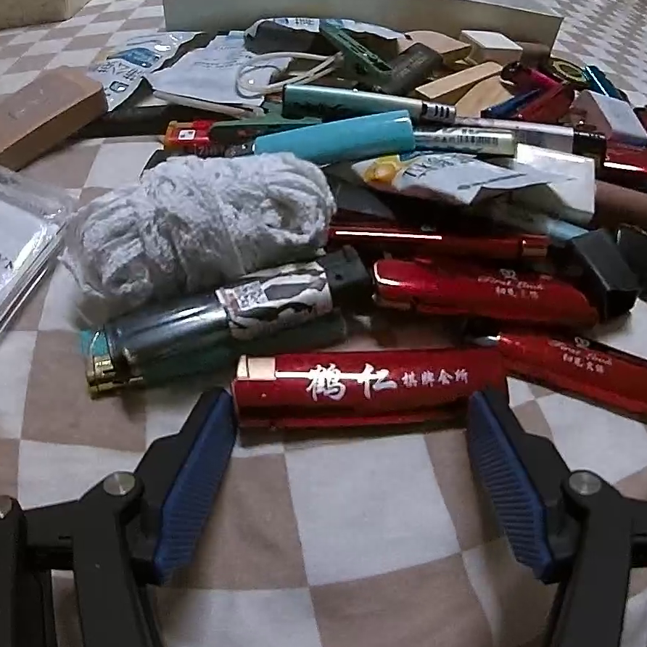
With x set to the red lighter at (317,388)'s center column, would img[:, x:] contain the wooden block at (450,48)'s center? Format: JSON
=> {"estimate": "yes"}
If this photo were rotated 180 degrees, which side of the red lighter would the wooden block at (450,48) be on: left or right? Format: JSON
=> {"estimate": "left"}
In top-left-origin pixel coordinates, is the y of the wooden block at (450,48) minus the y of the red lighter positive or negative? Format: JSON
=> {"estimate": "negative"}
